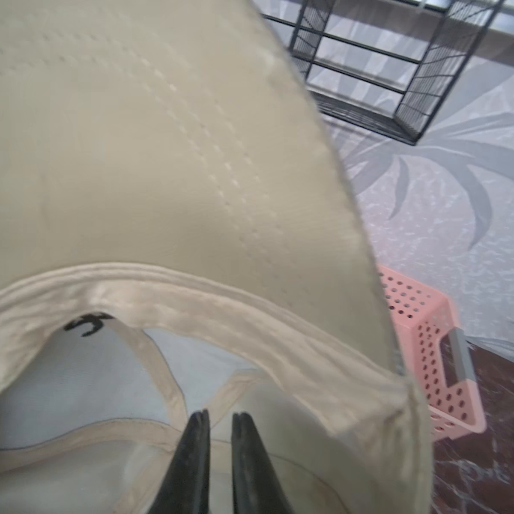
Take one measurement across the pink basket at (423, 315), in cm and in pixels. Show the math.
True size ~ 21.1 cm
Edge pixels: (414, 280), (461, 435)
Size in the image = sqrt((461 - 414)**2 + (435 - 280)**2) = 162 px
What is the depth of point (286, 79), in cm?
5.9
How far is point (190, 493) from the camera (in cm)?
6.2
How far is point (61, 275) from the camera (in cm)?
8.7
